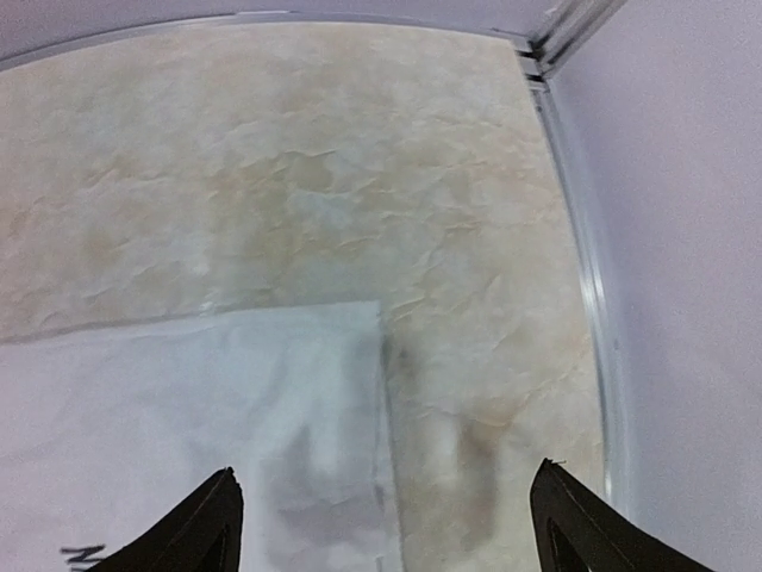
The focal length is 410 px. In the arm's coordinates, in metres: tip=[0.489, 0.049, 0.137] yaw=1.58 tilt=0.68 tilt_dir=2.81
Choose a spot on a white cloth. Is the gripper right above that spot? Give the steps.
White cloth: pixel (120, 417)
Where the gripper would land: (327, 426)
Error right in the image ≈ -0.120 m
Error up in the image ≈ 0.000 m
Image right, in the arm's axes = (cos(yaw), sin(yaw)) = (cos(1.58), sin(1.58)) = (-0.009, 1.000)
Image up, in the arm's axes = (-sin(yaw), cos(yaw)) = (-1.000, -0.009)
Move = error right * image right + error up * image up = -0.120 * (-0.009, 1.000) + 0.000 * (-1.000, -0.009) = (0.001, -0.120) m
New position = tip + move = (0.489, 0.049) + (0.001, -0.120) = (0.490, -0.071) m
Length of the move = sqrt(0.001^2 + (-0.120)^2) = 0.120 m
Lined up (within 0.02 m)? 0.120 >= 0.02, so no
